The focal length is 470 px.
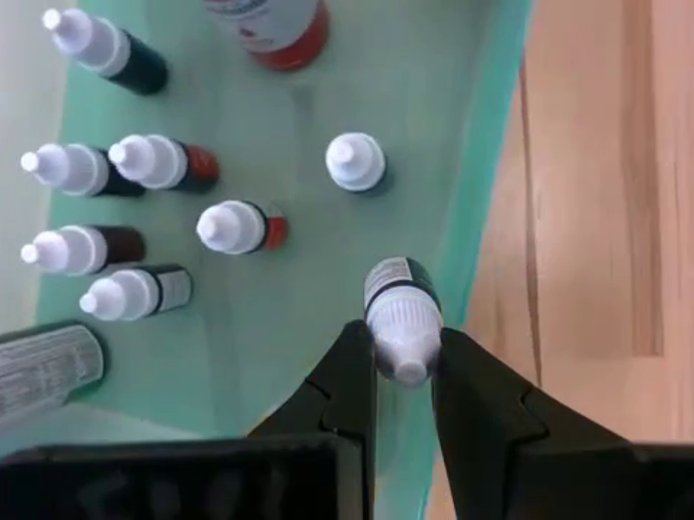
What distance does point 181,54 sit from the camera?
0.191 m

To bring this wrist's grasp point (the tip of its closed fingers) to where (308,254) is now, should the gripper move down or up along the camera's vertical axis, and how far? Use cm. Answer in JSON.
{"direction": "up", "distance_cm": 2.2}

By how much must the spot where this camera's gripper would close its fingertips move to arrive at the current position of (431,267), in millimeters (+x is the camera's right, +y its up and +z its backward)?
(17, 17, -69)

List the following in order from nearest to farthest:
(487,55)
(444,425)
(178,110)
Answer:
(444,425) < (487,55) < (178,110)

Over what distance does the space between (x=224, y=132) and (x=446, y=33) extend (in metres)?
0.093

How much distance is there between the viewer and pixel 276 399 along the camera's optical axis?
0.192 meters

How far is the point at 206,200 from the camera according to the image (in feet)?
0.630

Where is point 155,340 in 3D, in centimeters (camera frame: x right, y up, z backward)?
(-8.1, -3.4, -20.0)

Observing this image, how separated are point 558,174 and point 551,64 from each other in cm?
4.0

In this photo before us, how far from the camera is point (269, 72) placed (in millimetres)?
185

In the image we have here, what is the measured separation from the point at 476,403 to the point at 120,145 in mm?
132

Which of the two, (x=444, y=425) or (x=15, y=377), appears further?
(x=15, y=377)

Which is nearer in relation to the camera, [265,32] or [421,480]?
[265,32]

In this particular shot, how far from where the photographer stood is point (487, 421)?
68 millimetres

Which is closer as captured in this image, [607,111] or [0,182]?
[607,111]

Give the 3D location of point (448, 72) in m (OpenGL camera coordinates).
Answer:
(0.038, 0.069, -0.172)

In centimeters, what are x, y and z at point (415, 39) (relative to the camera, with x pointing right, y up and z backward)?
(2.6, 8.2, -17.4)

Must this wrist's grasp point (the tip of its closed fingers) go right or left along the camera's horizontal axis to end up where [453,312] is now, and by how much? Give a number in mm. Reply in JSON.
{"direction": "right", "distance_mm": 26}

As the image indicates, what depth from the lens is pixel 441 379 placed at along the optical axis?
0.090 metres

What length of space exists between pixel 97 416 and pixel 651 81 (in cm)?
25.7

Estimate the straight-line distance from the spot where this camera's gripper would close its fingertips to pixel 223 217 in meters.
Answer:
0.075

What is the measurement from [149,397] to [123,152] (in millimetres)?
108

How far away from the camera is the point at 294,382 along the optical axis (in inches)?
7.48

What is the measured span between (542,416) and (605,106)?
14.1 centimetres

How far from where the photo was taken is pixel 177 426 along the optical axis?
20.0 cm

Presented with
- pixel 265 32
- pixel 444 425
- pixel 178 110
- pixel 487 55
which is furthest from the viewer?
pixel 178 110

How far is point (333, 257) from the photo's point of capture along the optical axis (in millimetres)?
184
